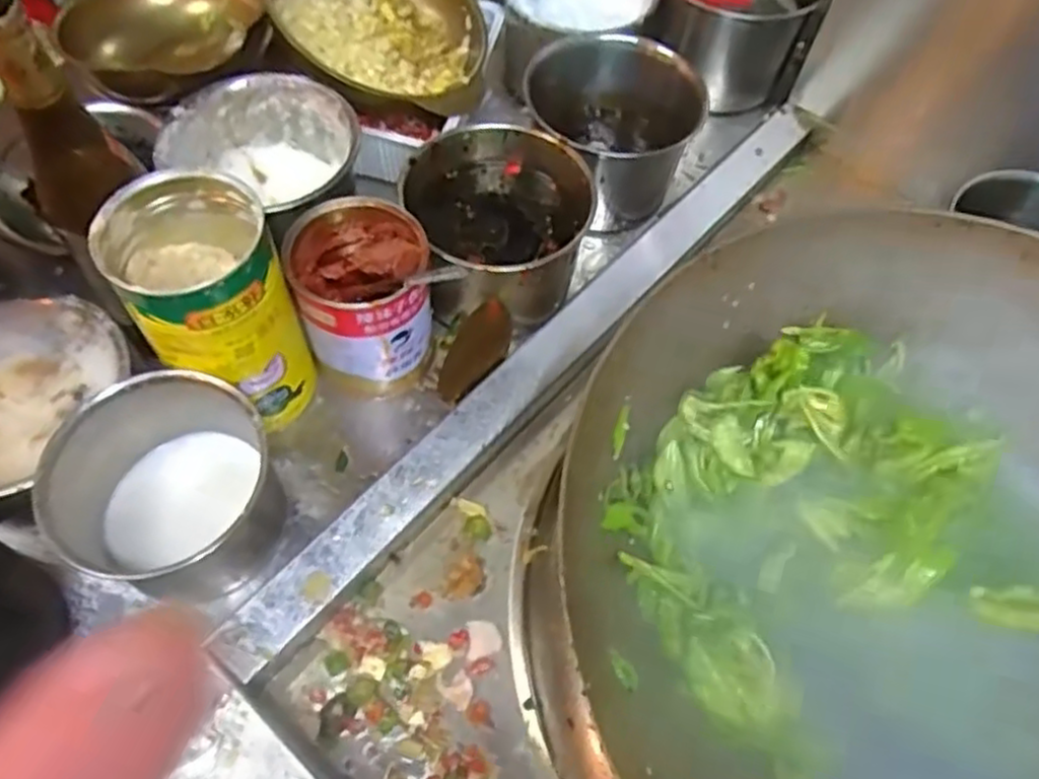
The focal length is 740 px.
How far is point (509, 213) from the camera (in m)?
0.577
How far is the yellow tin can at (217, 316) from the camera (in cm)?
52.6
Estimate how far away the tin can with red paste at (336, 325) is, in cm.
58.0
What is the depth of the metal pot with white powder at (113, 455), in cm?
51.8
